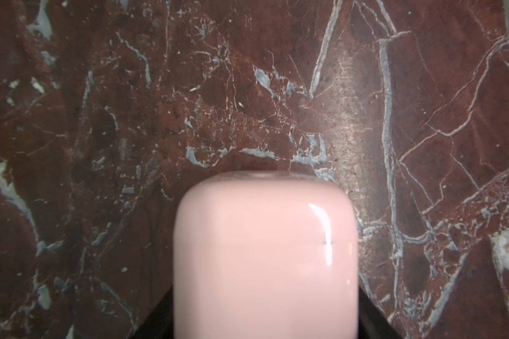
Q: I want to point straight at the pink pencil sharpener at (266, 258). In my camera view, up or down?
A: Up.
